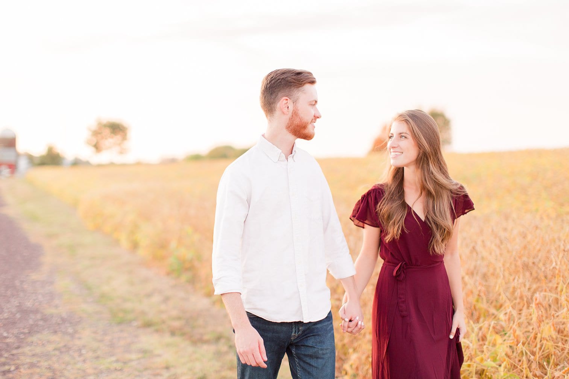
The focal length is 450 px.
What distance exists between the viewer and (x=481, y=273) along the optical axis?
13.8 ft

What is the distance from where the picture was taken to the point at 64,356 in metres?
5.00

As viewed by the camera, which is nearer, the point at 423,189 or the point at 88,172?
the point at 423,189

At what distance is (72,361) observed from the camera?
4898mm

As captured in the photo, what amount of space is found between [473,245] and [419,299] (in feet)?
7.40

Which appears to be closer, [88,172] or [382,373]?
[382,373]

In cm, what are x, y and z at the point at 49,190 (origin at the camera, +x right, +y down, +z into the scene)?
(-1487, 7, 2844)

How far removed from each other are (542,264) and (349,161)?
72.3 feet

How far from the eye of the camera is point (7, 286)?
779cm

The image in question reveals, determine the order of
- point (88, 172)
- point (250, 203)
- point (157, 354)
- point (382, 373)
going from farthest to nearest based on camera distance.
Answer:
point (88, 172) → point (157, 354) → point (382, 373) → point (250, 203)

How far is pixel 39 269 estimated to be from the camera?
907 centimetres

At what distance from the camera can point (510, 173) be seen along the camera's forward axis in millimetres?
12492

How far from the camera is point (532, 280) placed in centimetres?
397

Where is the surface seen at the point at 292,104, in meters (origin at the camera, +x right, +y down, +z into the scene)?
(0.04, -0.46, 2.40)

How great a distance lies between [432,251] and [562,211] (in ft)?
16.6

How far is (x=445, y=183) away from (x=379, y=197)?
16.6 inches

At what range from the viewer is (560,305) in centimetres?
354

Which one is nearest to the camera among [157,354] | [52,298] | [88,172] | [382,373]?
[382,373]

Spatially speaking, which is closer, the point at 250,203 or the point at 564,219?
the point at 250,203

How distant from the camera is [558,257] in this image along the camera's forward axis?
3.86 m

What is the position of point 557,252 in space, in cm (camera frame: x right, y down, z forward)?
(246, 57, 404)

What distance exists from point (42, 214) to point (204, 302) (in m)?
13.8

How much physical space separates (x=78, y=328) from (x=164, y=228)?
13.0 ft
